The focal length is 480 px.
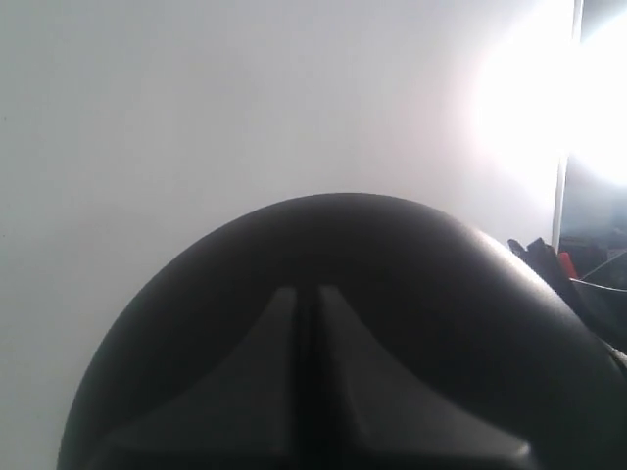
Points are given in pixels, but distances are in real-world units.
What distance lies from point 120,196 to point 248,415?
47.3 cm

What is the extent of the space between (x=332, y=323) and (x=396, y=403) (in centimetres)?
3.0

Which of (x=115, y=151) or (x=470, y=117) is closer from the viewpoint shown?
(x=115, y=151)

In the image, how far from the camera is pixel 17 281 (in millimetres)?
444

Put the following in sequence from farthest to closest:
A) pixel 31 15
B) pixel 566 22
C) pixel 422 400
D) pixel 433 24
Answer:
pixel 566 22, pixel 433 24, pixel 31 15, pixel 422 400

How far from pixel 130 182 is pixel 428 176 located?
59.9 centimetres

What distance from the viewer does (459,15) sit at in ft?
2.932

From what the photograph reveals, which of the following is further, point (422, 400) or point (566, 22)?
point (566, 22)

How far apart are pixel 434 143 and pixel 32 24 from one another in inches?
27.19

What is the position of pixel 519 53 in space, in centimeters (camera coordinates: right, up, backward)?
(46.9, 36.0, -109.7)

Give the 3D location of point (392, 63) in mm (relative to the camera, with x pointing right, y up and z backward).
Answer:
(129, 240, -774)

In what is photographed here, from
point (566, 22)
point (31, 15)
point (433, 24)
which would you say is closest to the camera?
point (31, 15)

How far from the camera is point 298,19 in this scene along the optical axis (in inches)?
24.12

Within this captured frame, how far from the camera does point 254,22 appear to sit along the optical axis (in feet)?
1.864

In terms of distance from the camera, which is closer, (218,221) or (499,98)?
(218,221)

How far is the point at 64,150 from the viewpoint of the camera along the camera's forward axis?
0.455 meters

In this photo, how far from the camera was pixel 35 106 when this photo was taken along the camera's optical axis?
43.5 centimetres

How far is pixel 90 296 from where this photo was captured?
1.616ft

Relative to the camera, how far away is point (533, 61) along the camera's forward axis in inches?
45.60

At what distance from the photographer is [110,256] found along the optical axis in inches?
19.67

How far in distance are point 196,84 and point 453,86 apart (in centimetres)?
57.1

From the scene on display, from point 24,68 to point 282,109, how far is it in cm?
29.0

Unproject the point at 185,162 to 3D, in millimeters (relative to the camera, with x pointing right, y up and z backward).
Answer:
(-140, 57, -538)
